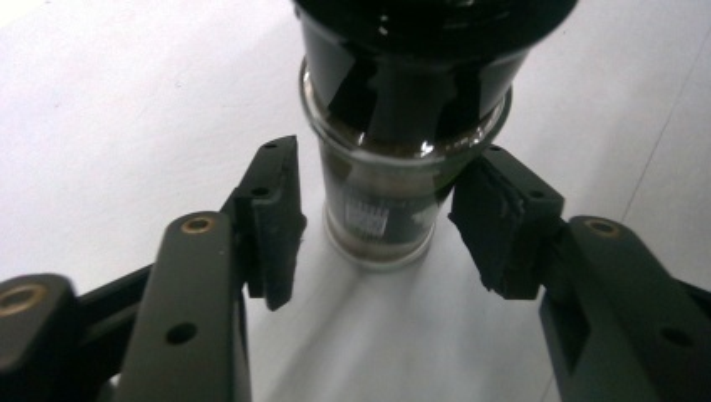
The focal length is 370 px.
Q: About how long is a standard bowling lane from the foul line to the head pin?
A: It is about 18 meters, or 60 feet, long.
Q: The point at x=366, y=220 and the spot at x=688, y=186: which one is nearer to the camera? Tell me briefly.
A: That would be the point at x=366, y=220.
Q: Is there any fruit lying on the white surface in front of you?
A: No, there isn't.
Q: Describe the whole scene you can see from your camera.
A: Your two dark gripper fingers are open on either side of a clear glass that stands on a white surface. A shiny black object sits in the top of the glass, and a small barcode can be seen near its bottom. The rest of the surface looks mostly bare, with a thin line running along the right side.
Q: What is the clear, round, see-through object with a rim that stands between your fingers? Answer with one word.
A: Glass
